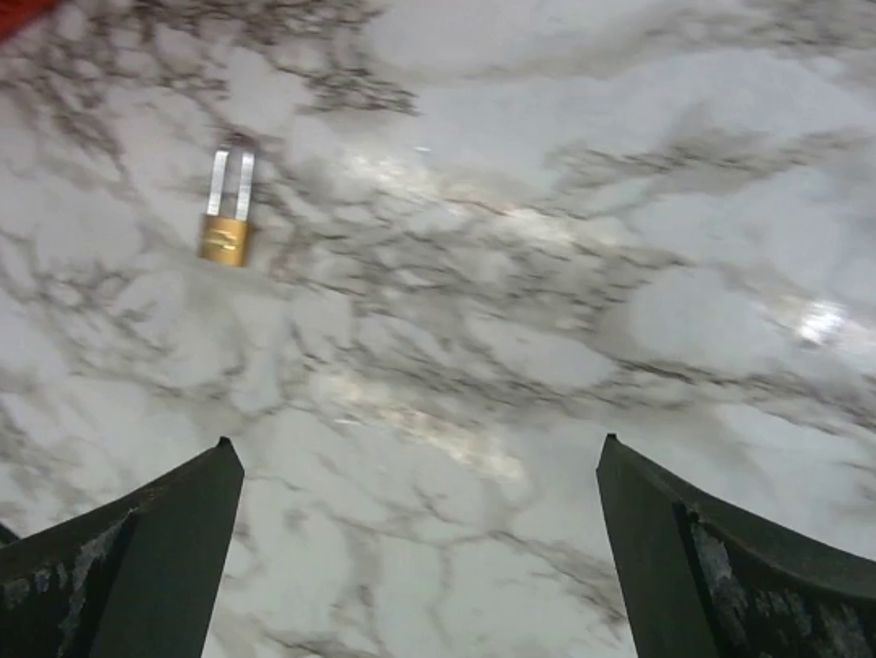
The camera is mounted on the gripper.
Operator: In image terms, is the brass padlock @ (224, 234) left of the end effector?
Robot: yes
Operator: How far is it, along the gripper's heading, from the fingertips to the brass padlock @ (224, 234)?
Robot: The brass padlock @ (224, 234) is 214mm ahead.
